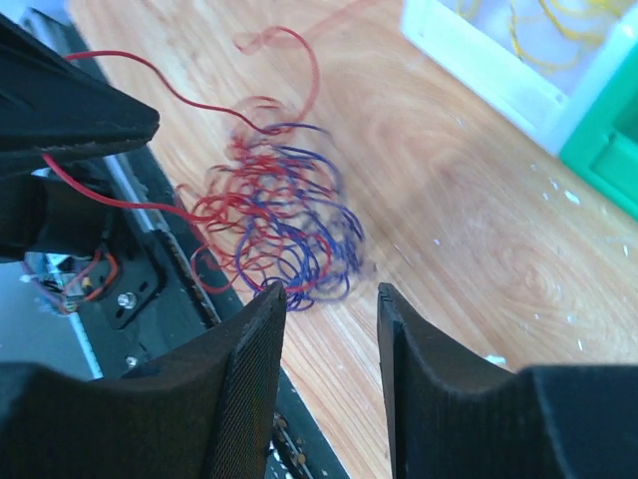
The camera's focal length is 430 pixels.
The camera sees pixel x=580, y=320 at a depth of 21.6 cm.
Depth comparison of pixel x=409, y=116 and pixel x=569, y=399: the farther is pixel x=409, y=116.
In this image, the depth of pixel x=136, y=275 is roughly 37.6 cm.
The extra depth of pixel x=122, y=206 over pixel x=491, y=275 is 15.1 cm.
The camera sees pixel x=232, y=291 at a depth of 34.6 cm.
